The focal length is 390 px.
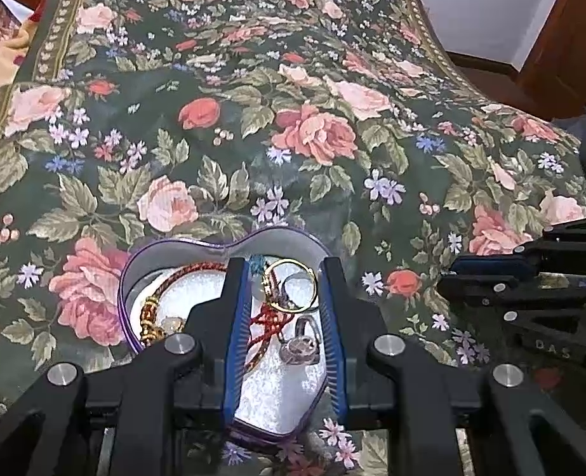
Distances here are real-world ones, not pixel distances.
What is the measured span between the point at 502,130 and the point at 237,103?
0.28m

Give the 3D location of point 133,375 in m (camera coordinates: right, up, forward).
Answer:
(-0.032, -0.029, 0.073)

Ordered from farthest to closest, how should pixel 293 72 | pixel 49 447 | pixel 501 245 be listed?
pixel 293 72 → pixel 501 245 → pixel 49 447

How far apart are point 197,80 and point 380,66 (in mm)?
399

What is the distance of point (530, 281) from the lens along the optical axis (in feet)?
0.67

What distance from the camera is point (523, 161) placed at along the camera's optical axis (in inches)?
12.03

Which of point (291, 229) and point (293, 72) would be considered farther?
point (293, 72)

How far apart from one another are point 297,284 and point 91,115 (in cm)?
18.4

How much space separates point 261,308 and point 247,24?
43.4 cm

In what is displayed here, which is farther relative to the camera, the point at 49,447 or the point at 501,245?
the point at 501,245

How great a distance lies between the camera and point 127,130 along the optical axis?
9.39 inches

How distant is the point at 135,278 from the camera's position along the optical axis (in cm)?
16.0

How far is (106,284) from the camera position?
0.18 meters

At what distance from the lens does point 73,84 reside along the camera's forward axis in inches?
9.63

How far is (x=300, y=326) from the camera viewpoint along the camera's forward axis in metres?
0.17

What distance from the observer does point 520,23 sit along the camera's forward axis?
1754mm

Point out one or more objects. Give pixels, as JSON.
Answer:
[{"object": "thin gold ring", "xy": [293, 286]}]

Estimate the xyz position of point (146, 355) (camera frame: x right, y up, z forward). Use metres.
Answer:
(-0.031, -0.026, 0.078)
